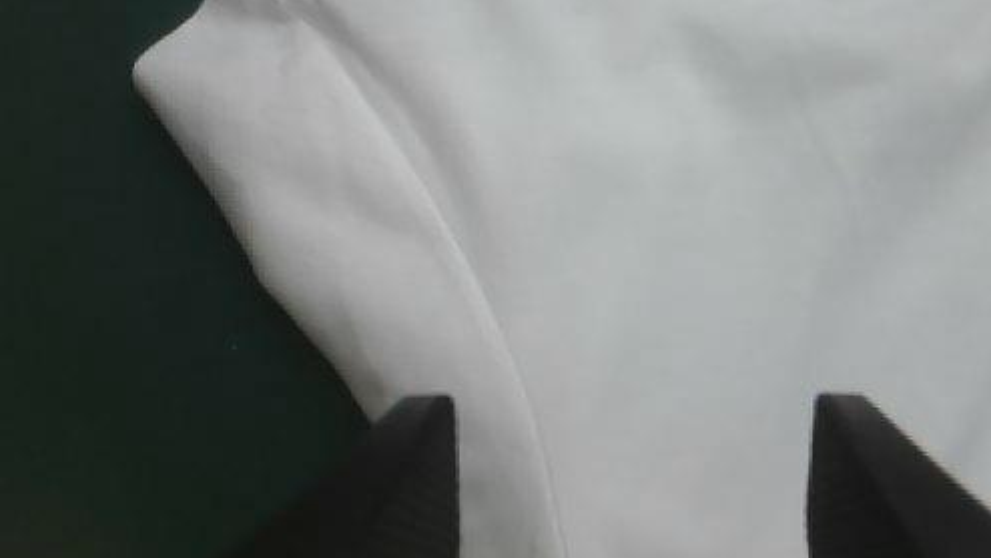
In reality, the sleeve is 4.5 centimeters wide.
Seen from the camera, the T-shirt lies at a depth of 28.2 centimeters.
